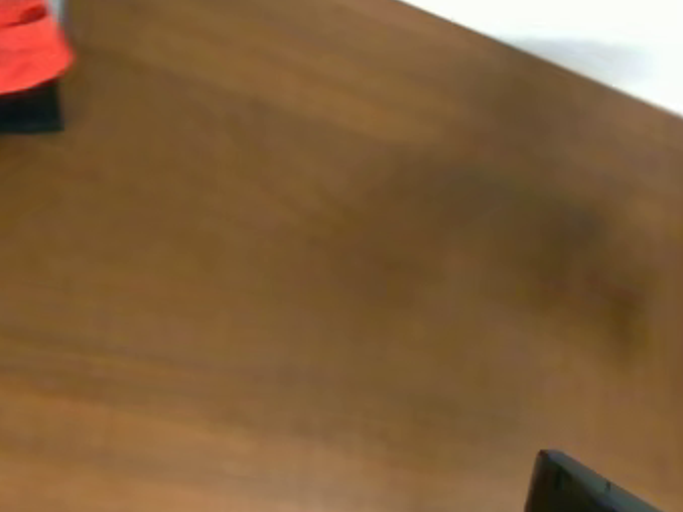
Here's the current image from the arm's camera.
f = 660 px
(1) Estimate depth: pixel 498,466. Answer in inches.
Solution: 23.6in
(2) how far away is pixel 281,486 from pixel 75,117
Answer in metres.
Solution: 0.329m
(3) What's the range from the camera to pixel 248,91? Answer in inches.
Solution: 22.0in
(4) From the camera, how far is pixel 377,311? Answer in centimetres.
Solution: 57.4cm
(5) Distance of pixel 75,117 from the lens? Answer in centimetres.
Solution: 48.8cm
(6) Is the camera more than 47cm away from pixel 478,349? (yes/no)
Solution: yes
